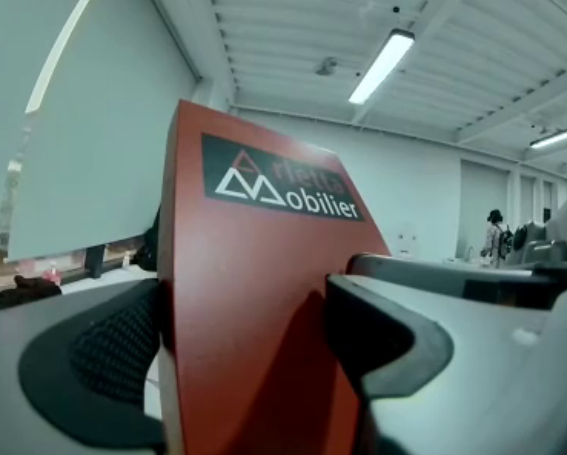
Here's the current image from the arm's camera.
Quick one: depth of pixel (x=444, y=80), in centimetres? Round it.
It's about 211cm away.
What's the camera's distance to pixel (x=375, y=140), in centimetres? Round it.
The camera is 347cm from pixel (x=375, y=140).
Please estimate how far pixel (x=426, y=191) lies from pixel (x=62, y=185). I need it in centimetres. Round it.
About 435cm.
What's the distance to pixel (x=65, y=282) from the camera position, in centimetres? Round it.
I'd say 116cm.
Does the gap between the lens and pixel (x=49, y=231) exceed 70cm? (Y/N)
Y
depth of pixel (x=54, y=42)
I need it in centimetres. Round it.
About 50cm from the camera.
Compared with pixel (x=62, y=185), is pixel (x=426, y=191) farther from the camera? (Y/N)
Y
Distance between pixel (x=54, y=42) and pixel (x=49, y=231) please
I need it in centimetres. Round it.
It comes to 98cm.
